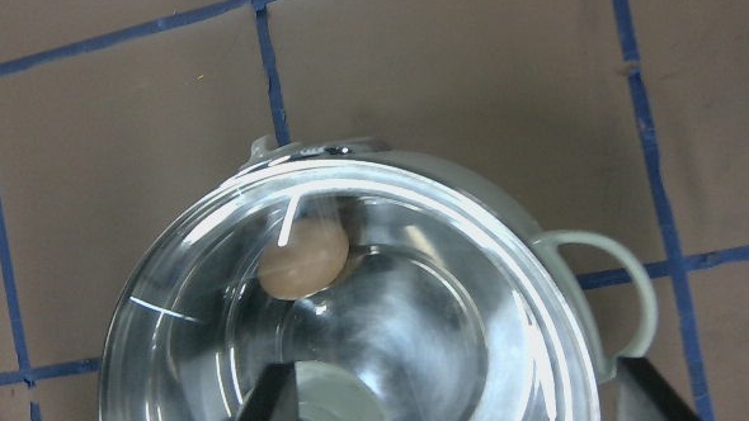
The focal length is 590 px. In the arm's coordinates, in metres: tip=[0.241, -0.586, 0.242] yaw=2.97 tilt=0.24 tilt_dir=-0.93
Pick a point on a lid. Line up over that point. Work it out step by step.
Lid: at (362, 268)
Where the gripper would land: (488, 287)
Offset right in the image ≈ -0.077 m
Offset up in the image ≈ 0.010 m
Image right, in the arm's axes = (cos(yaw), sin(yaw)) = (cos(2.97), sin(2.97)) = (-0.985, 0.171)
Image up, in the arm's axes = (-sin(yaw), cos(yaw)) = (-0.171, -0.985)
Move = offset right × image right + offset up × image up = -0.077 × (-0.985, 0.171) + 0.010 × (-0.171, -0.985) = (0.074, -0.023) m
New position = tip + move = (0.241, -0.586) + (0.074, -0.023) = (0.315, -0.609) m
Distance to move = √(0.074² + (-0.023)²) = 0.077 m
Already lined up (within 0.02 m)? 0.077 ≥ 0.02, so no
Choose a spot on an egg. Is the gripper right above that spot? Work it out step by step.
Egg: at (297, 268)
Where the gripper would land: (488, 287)
Offset right in the image ≈ -0.110 m
Offset up in the image ≈ 0.012 m
Image right, in the arm's axes = (cos(yaw), sin(yaw)) = (cos(2.97), sin(2.97)) = (-0.985, 0.171)
Image up, in the arm's axes = (-sin(yaw), cos(yaw)) = (-0.171, -0.985)
Move = offset right × image right + offset up × image up = -0.110 × (-0.985, 0.171) + 0.012 × (-0.171, -0.985) = (0.106, -0.031) m
New position = tip + move = (0.241, -0.586) + (0.106, -0.031) = (0.347, -0.617) m
Distance to move = √(0.106² + (-0.031)²) = 0.110 m
Lined up (within 0.02 m)? 0.110 ≥ 0.02, so no
